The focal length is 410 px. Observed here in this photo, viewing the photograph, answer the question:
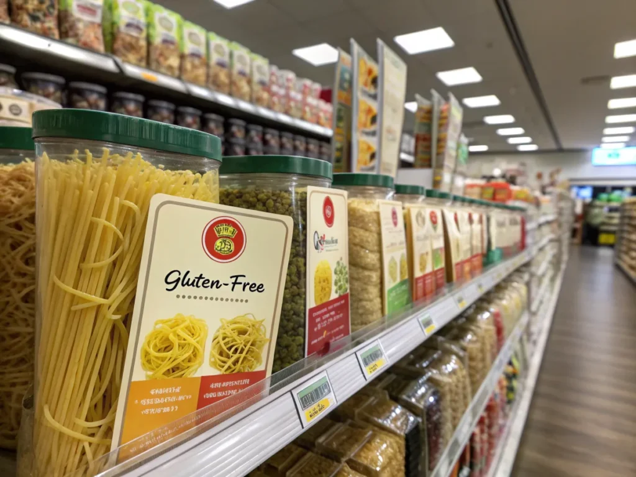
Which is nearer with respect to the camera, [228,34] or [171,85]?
[171,85]

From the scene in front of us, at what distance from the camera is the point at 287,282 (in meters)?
0.58

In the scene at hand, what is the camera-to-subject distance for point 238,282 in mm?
459

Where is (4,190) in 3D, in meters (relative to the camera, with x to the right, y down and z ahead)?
(-0.37, -0.06, 0.48)

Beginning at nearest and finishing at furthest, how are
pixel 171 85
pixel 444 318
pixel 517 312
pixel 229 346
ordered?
pixel 229 346
pixel 444 318
pixel 171 85
pixel 517 312

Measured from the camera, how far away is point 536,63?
6.02 metres

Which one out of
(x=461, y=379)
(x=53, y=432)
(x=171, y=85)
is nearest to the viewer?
(x=53, y=432)

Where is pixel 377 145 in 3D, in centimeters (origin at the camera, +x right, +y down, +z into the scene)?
(23, -35, 156)

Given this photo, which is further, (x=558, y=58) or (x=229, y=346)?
(x=558, y=58)

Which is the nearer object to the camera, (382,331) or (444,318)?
(382,331)

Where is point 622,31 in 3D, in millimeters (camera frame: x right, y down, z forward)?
(3681, -2500, 4941)

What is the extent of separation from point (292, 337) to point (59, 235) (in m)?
0.33

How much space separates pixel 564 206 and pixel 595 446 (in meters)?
7.39

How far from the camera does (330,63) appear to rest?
20.4ft

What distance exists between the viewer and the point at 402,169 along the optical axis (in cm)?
216

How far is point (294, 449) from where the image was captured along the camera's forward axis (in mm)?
805

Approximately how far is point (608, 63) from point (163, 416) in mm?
7606

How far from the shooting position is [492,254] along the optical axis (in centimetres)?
186

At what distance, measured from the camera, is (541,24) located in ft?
15.6

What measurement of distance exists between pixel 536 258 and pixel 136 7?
368 centimetres

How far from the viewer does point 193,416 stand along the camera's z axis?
42cm

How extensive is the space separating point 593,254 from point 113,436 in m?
14.5

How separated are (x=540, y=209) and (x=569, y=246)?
12062mm
